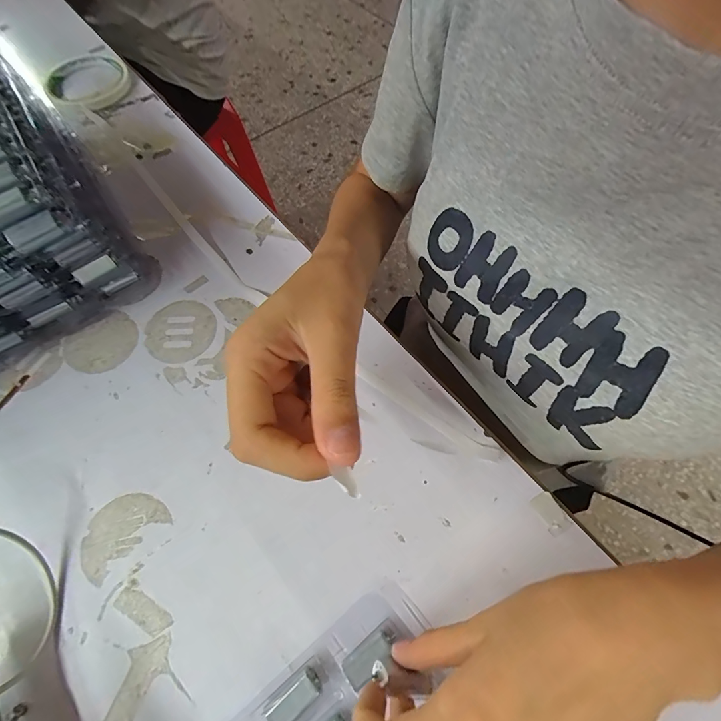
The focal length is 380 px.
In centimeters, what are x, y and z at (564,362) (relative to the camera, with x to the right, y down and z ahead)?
(11.1, 0.1, 20.6)

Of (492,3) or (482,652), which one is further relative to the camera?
(492,3)

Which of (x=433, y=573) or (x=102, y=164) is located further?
(x=102, y=164)

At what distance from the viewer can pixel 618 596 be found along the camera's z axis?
5.79 inches

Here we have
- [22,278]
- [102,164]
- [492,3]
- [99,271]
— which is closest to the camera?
[492,3]

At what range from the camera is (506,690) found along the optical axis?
0.460 ft

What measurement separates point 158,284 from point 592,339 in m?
0.32

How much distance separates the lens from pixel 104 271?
10.80 inches

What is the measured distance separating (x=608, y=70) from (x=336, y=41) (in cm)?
203.2

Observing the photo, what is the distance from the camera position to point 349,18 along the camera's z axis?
68.72 inches

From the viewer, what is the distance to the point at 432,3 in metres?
0.21

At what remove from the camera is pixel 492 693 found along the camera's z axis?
141 mm

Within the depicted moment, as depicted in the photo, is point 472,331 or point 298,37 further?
point 298,37

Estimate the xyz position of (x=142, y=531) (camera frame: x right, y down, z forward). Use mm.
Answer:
(-137, 108, 239)

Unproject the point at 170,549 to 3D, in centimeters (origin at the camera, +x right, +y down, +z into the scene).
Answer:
(-11.8, 11.7, 23.5)

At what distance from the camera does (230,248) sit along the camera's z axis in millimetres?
327

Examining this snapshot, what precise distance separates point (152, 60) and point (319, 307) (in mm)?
742

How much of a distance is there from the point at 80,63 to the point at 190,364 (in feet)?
1.32

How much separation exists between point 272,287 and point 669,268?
0.953 feet

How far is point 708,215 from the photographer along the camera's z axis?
0.466ft

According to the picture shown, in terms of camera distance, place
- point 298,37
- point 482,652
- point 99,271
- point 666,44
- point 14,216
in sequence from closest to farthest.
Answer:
1. point 666,44
2. point 482,652
3. point 14,216
4. point 99,271
5. point 298,37

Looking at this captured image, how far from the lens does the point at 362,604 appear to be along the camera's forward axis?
217 millimetres

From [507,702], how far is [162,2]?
950mm
